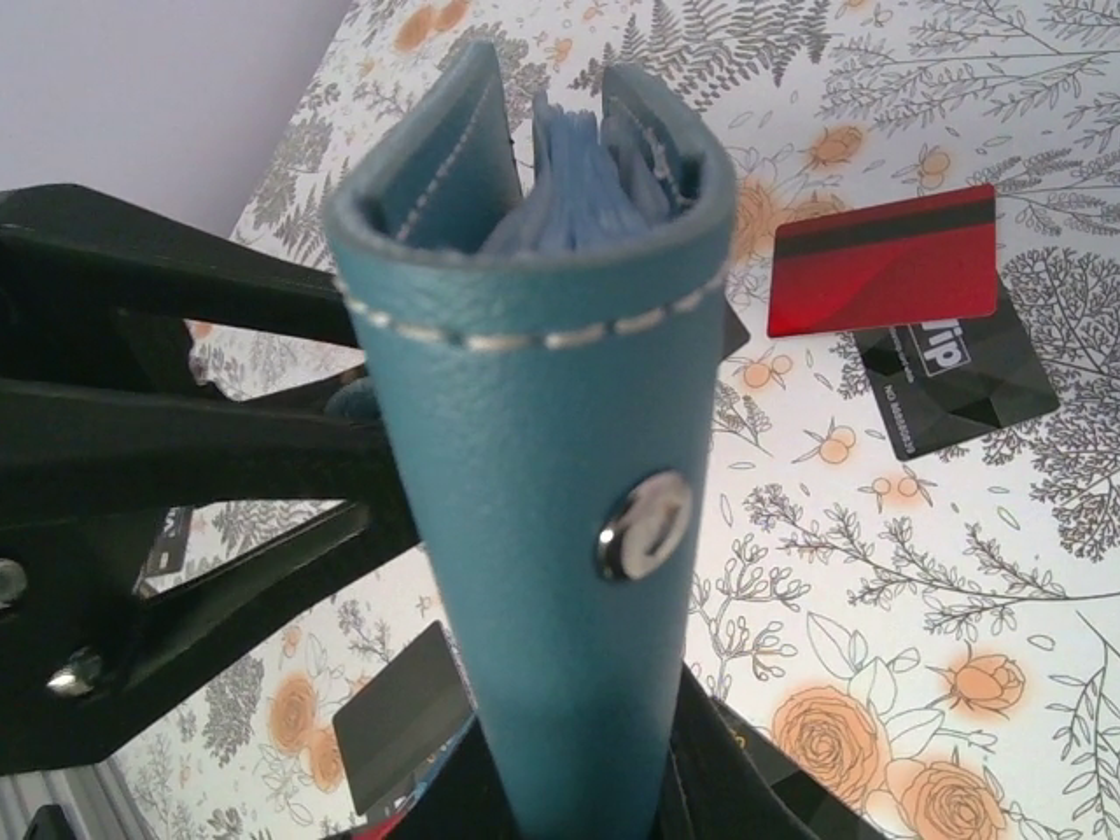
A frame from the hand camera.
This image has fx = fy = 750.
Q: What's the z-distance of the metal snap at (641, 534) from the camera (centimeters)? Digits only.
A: 4.6
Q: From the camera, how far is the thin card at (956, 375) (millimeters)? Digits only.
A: 265
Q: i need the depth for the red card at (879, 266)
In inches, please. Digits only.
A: 11.5
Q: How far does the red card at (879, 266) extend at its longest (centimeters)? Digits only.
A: 8.3
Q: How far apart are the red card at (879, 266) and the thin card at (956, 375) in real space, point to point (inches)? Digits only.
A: 2.2
